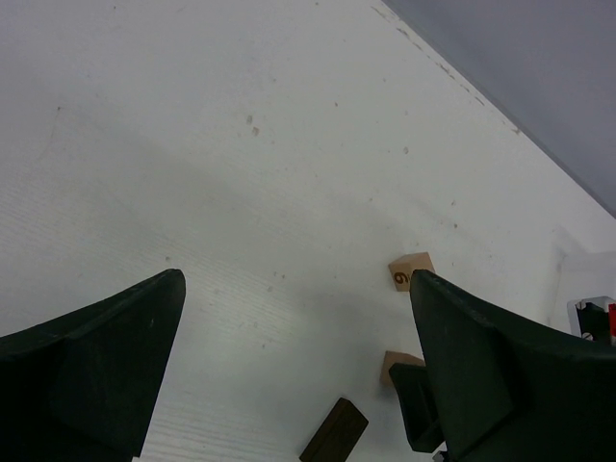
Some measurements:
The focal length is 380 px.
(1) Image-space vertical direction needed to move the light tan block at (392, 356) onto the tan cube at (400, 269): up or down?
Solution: Up
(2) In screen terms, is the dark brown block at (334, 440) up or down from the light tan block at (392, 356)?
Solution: Down
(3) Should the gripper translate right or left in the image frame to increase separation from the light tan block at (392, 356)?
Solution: Left
